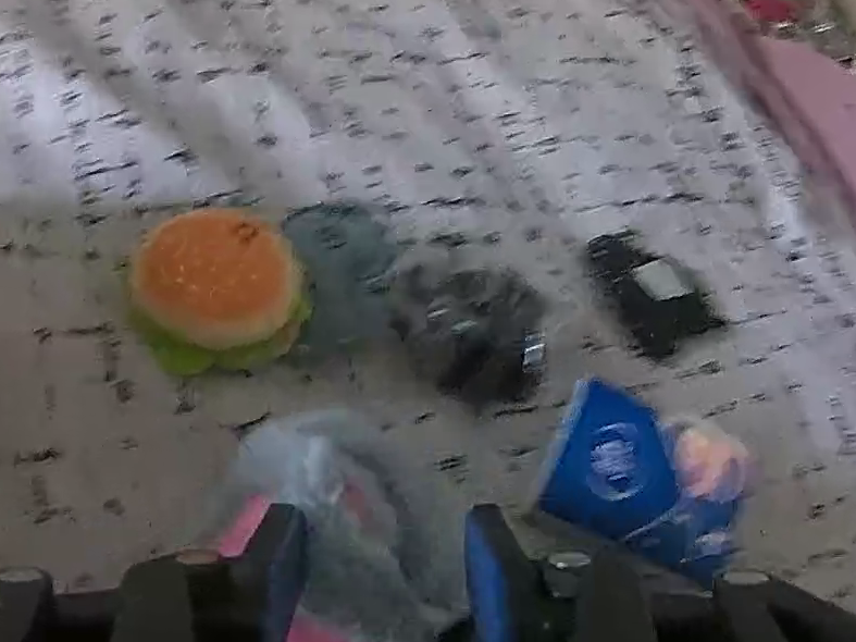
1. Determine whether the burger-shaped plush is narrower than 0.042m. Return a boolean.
false
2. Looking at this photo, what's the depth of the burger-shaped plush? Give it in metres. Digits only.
0.250
